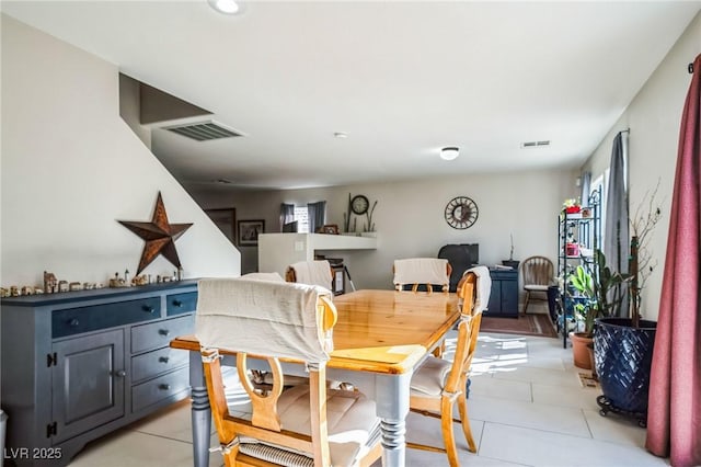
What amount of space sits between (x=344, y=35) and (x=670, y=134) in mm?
2074

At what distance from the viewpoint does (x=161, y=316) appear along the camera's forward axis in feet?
8.32

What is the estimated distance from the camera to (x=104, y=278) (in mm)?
2545

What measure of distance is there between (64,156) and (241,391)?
6.56 ft

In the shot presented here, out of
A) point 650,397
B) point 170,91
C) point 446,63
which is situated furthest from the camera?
point 170,91

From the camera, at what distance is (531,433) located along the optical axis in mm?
2254

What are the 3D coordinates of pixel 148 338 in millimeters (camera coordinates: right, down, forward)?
(-1285, 665, 2424)

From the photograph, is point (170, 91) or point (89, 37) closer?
point (89, 37)

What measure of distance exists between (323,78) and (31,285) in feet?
7.13

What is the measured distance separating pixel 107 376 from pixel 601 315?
355 centimetres

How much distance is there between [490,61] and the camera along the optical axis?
2.42 meters

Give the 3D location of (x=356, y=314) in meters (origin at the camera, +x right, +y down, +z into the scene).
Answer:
(0.03, 0.44, 2.07)

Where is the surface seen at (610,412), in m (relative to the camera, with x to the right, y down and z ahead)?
(1.71, 1.18, 2.50)

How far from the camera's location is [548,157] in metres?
5.20

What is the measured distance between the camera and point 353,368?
1234 millimetres

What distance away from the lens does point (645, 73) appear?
2631 millimetres

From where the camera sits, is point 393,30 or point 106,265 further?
point 106,265

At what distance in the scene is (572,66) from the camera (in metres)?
2.49

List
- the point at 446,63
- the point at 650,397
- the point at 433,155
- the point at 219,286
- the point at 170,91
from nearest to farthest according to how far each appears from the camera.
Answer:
the point at 219,286 < the point at 650,397 < the point at 446,63 < the point at 170,91 < the point at 433,155

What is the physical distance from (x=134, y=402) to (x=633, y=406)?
3.02 meters

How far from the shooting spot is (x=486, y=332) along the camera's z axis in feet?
16.0

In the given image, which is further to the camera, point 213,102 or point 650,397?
point 213,102

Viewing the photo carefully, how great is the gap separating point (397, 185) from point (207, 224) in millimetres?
4408
